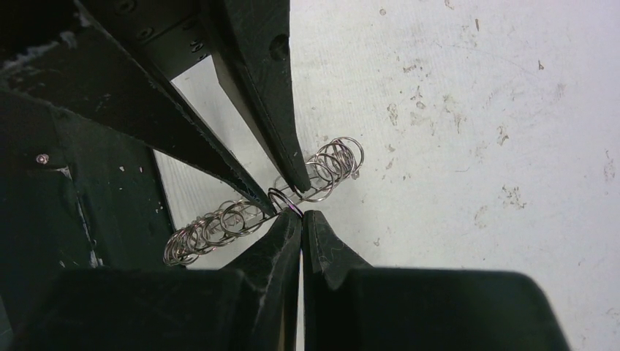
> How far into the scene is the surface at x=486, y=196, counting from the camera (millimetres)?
345 mm
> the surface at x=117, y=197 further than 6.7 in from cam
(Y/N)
Y
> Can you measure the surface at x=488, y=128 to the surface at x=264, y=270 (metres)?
0.346 m
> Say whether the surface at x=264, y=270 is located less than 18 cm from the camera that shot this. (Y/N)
Y
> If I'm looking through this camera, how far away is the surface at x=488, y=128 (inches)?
13.5 in
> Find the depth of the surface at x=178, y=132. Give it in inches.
3.9 in
